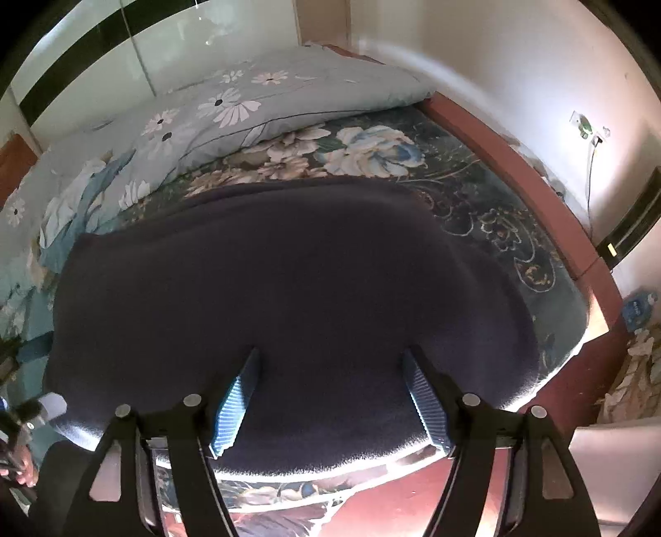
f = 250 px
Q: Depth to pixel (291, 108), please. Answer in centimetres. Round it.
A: approximately 45 cm
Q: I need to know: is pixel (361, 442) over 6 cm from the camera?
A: yes
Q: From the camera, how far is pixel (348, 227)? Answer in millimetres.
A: approximately 144 mm
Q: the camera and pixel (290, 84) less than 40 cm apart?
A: no
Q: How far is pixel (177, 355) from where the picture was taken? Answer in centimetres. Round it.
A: approximately 11 cm
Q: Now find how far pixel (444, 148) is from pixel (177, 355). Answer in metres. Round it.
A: approximately 0.55 m
